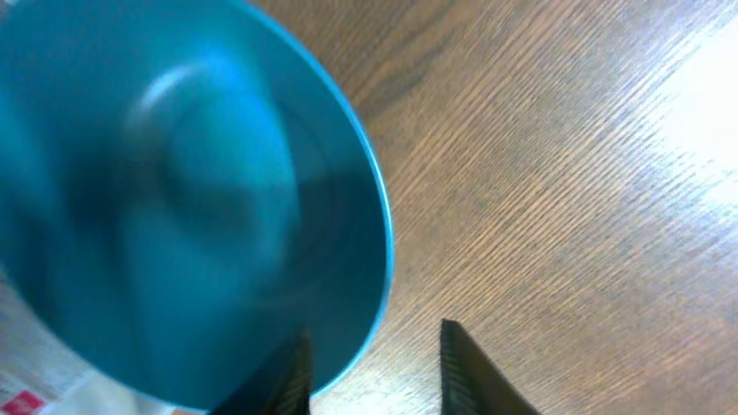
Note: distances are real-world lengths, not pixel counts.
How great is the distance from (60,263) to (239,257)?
80 millimetres

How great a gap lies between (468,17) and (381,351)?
0.567ft

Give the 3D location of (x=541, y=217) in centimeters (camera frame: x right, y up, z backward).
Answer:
(8.0, -0.5, -16.9)

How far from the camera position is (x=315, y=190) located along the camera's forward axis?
0.181 meters

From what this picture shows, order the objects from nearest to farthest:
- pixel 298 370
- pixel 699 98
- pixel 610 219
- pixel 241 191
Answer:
pixel 298 370 → pixel 699 98 → pixel 610 219 → pixel 241 191

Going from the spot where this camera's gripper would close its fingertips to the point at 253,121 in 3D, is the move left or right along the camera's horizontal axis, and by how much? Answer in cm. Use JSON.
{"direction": "left", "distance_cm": 5.3}

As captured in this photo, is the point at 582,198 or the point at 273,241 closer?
the point at 582,198

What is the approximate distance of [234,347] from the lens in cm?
18.7

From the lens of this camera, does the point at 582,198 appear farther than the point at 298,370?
Yes

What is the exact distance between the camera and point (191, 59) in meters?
0.163

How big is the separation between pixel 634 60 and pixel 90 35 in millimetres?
212

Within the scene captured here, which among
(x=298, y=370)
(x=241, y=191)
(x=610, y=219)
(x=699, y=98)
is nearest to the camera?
(x=298, y=370)

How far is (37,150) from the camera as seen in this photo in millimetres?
161

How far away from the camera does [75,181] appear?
0.577 feet

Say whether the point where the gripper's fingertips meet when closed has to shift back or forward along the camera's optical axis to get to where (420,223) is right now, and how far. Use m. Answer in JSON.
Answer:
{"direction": "forward", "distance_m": 0.087}

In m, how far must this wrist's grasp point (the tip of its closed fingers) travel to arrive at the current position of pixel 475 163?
0.103

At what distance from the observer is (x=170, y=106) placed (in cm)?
17.8

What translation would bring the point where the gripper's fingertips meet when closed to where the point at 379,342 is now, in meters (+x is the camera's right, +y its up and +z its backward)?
(0.008, -0.042, -0.116)

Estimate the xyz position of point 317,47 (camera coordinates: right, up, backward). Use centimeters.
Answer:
(-2.1, 7.0, -16.4)

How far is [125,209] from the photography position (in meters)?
0.190

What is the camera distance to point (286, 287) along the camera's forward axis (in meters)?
0.197

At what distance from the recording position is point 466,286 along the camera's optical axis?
7.40 inches

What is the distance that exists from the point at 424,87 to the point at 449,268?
87mm

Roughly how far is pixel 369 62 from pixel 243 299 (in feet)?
0.444

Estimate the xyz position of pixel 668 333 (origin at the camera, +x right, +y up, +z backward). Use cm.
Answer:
(14.3, -6.0, -17.5)

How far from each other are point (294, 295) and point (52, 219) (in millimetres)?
118

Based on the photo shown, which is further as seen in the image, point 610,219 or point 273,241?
point 273,241
